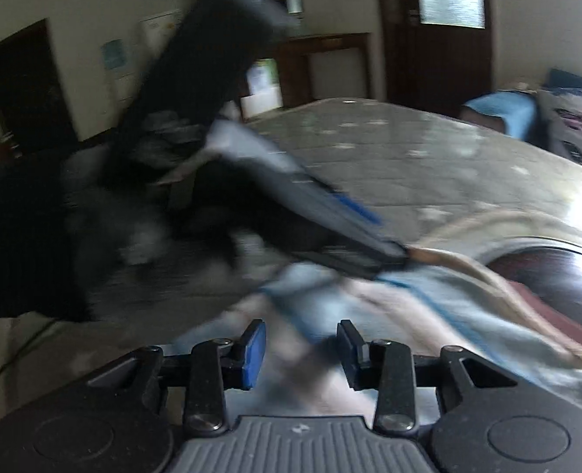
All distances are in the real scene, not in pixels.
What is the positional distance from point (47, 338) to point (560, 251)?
44.7cm

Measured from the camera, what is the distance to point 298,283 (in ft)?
0.666

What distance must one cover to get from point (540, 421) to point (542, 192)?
1.114 feet

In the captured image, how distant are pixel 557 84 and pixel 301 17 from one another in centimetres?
204.2

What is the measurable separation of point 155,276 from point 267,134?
414 millimetres

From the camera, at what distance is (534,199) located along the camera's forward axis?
270 mm

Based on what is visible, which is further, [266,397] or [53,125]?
[53,125]

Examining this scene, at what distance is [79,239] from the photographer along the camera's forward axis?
0.130 m

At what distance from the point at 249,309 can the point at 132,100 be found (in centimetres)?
13.6

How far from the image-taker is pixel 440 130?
1.449ft

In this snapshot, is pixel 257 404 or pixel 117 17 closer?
pixel 257 404

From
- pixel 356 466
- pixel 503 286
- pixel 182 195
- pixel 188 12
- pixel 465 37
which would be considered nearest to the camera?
pixel 356 466

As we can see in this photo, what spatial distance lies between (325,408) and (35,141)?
4813 millimetres

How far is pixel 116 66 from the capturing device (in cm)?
335.1

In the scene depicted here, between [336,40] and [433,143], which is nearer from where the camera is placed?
[433,143]

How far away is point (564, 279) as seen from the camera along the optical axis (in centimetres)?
18.6

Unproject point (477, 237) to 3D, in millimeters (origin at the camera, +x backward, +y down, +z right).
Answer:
(-241, -1, 156)

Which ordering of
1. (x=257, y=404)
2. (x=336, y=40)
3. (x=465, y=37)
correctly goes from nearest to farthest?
(x=257, y=404) → (x=465, y=37) → (x=336, y=40)

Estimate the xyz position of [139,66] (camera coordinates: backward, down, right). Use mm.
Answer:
(-3483, -2205, -1964)

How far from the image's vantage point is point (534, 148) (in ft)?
1.223

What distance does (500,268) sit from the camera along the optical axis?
0.211m

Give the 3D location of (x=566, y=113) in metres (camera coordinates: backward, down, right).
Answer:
(-0.904, -0.519, 1.114)

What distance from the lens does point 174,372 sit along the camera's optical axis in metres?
0.084
